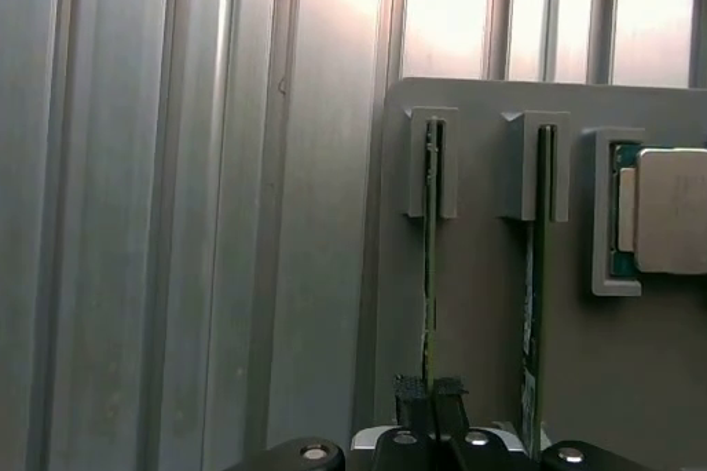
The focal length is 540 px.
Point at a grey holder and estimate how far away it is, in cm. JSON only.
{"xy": [486, 309], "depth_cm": 19.5}
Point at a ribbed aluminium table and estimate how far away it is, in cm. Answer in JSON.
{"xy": [128, 200], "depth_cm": 19.8}
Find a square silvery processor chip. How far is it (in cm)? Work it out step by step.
Position in the image: (684, 210)
Endpoints: (689, 149), (689, 274)
Span in the image = 274 − 149 = 125 px
Real span ≈ 4.3 cm
Depth = focal length × real span / span in the image = 540 × 4.3 / 125 = 18.6 cm
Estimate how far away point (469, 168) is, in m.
0.20
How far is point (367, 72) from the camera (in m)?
0.20
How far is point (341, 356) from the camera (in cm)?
20.0
